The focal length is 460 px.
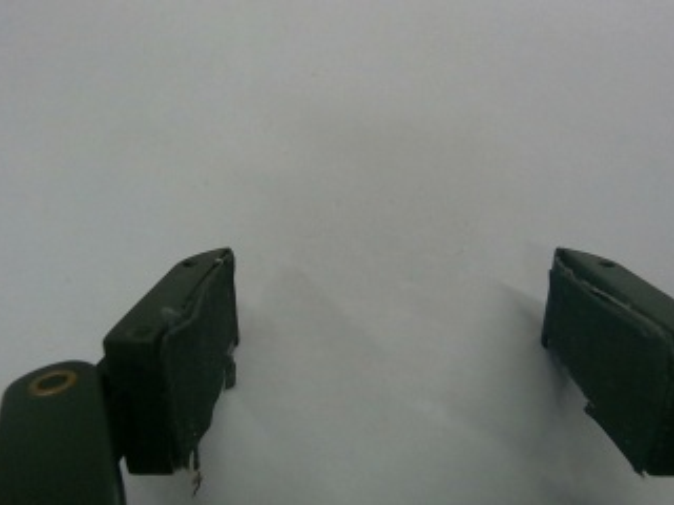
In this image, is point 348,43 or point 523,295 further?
point 348,43

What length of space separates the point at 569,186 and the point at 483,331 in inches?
2.16

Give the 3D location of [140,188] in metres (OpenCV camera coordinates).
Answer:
(-0.058, -0.019, 0.136)

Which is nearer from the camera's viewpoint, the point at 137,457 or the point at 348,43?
the point at 137,457

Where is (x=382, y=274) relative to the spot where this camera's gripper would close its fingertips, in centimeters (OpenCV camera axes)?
(-0.1, 0.0, 1.1)

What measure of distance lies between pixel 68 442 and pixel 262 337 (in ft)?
0.210

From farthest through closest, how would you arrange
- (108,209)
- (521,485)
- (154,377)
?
(108,209) → (521,485) → (154,377)

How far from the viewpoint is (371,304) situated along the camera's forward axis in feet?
0.392

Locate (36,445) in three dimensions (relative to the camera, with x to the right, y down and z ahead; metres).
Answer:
(-0.034, 0.022, 0.053)

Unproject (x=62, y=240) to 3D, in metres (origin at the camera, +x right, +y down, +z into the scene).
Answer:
(-0.076, -0.003, 0.128)

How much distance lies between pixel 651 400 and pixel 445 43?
13.8 centimetres

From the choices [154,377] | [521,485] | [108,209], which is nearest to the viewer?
[154,377]

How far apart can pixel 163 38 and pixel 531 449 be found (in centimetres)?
17.4

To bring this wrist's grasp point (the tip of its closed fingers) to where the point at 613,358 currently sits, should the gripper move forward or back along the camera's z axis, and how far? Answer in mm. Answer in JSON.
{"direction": "back", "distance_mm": 39}

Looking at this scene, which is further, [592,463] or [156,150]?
[156,150]

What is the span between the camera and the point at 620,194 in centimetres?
13.3

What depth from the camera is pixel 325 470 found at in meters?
0.102

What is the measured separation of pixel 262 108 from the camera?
0.490 feet

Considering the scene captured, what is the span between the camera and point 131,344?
0.064 meters

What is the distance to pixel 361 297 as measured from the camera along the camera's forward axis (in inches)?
4.73

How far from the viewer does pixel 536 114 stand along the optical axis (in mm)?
147

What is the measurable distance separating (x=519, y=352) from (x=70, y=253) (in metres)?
0.122

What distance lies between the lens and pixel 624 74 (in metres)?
0.154

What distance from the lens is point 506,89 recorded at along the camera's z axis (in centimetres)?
15.2

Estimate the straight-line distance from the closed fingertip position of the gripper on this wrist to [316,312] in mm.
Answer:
21

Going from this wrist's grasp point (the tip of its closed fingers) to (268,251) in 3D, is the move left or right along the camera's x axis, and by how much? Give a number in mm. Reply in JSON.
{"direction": "left", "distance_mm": 31}

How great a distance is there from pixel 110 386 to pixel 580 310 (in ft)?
0.262
